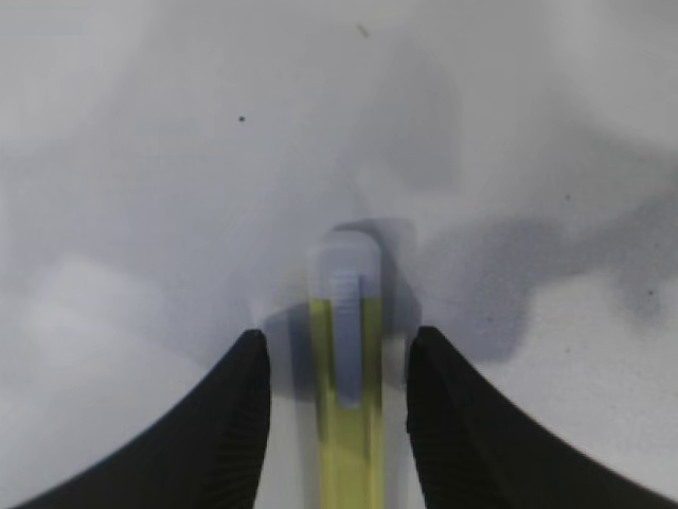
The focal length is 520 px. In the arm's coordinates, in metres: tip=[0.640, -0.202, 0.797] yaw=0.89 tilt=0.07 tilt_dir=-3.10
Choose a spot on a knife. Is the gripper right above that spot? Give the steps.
Knife: at (348, 362)
Where the gripper would land: (336, 344)
Error right in the image ≈ 0.002 m
Error up in the image ≈ 0.002 m
Image right, in the arm's axes = (cos(yaw), sin(yaw)) = (cos(0.89), sin(0.89)) = (0.629, 0.777)
Image up, in the arm's axes = (-sin(yaw), cos(yaw)) = (-0.777, 0.629)
Move = error right × image right + error up × image up = 0.002 × (0.629, 0.777) + 0.002 × (-0.777, 0.629) = (0.000, 0.003) m
New position = tip + move = (0.640, -0.202) + (0.000, 0.003) = (0.640, -0.199) m
Distance to move = √(0.000² + 0.003²) = 0.003 m
Lined up (within 0.02 m)? 0.003 < 0.02, so yes
